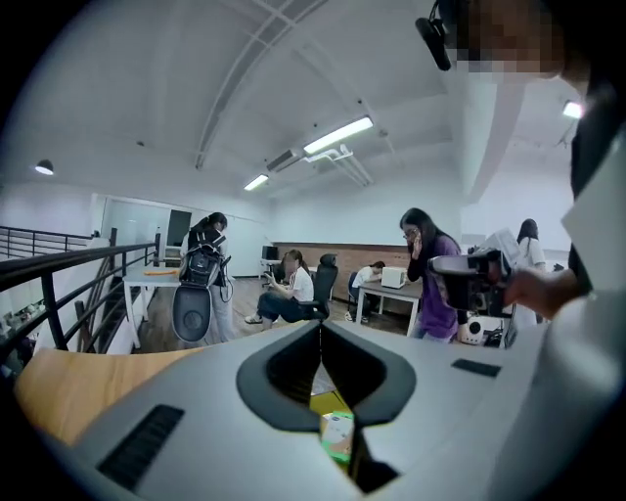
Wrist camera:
**Say the depth of the spot at (202, 201). Give it in metres. Just the number.**
4.03

**What's the camera depth reading for the spot at (214, 149)? Give it in metres. Just the number.**
2.86

**i need the depth for the spot at (315, 168)
Give it in metres. Just the number.**
2.96

**Along the viewing direction, how far away is the spot at (299, 287)? Give it in metres. Just the number.**
1.60

**please estimate depth for the spot at (310, 148)
Give it in metres. Just the number.**
2.19

**The spot at (248, 213) is how far from the camera? Give it in metres. Just the number.**
5.19

**Q: distance between the spot at (202, 201) and the spot at (310, 148)? Give it in metres. Just the number.**
4.02

